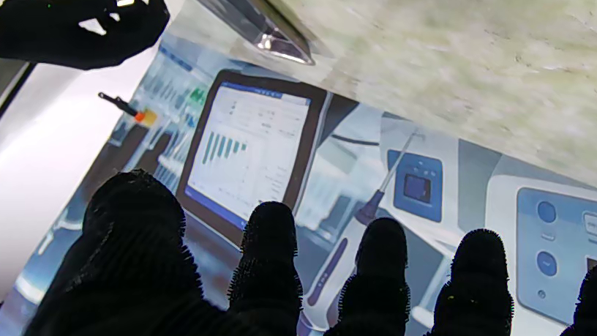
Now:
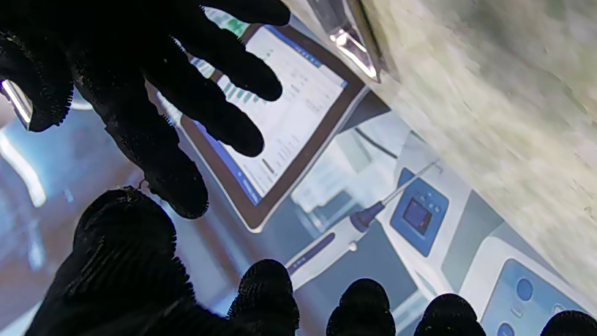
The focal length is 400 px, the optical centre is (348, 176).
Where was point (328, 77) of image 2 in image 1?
[292, 102]
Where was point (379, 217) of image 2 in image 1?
[382, 204]
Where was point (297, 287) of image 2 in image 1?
[329, 303]
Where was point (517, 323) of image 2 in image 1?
[553, 247]
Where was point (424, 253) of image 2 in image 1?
[437, 219]
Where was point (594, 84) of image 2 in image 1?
out of view
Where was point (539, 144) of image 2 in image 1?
[437, 10]
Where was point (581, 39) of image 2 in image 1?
out of view
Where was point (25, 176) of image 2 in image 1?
hidden
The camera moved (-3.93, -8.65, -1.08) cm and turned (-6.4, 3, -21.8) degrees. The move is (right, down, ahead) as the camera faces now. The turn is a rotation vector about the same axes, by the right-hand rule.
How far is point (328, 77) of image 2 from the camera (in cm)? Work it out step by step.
Same point in image 1: (292, 102)
Lens distortion: small
Without the rotation = (292, 102) rotated by (6.4, -3, 21.8) degrees = (310, 35)
Shift in y = 35 - 77 = -42 px
Pixels from centre = 35 - 176 = -141 px
Depth = (focal length · move down - pixels from centre · move ahead) / shift = (400 · (-8.65) - (-141) · (-1.08)) / (-42) = (-3460 - 152.28) / (-42) = -3612.28 / (-42) = 86.0 cm
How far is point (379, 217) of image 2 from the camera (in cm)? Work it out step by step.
Same point in image 1: (382, 204)
Lens distortion: small
Without the rotation = (382, 204) rotated by (6.4, -3, 21.8) degrees = (357, 167)
Shift in y = 167 - 217 = -50 px
Pixels from centre = 167 - 176 = -9 px
Depth = (focal length · move down - pixels from centre · move ahead) / shift = (400 · (-8.65) - (-9) · (-1.08)) / (-50) = (-3460 - 9.72) / (-50) = -3469.72 / (-50) = 69.4 cm
